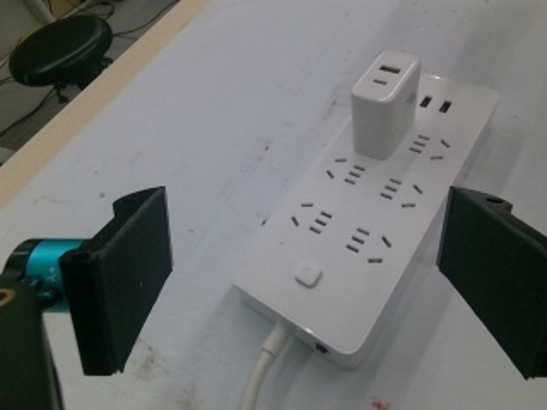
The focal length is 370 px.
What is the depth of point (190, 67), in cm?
41.3
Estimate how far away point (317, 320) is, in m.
0.192
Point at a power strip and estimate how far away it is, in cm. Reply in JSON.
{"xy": [329, 263], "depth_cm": 20.9}
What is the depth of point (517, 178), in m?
0.250
